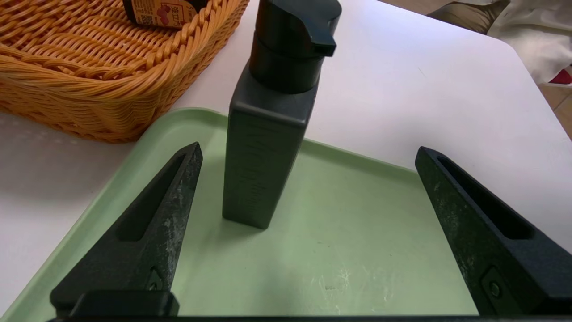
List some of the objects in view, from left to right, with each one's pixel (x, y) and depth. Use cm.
1. brown wicker basket: [81, 68]; 13.3 cm
2. black pump bottle: [272, 102]; 12.0 cm
3. light green tray: [347, 233]; 20.6 cm

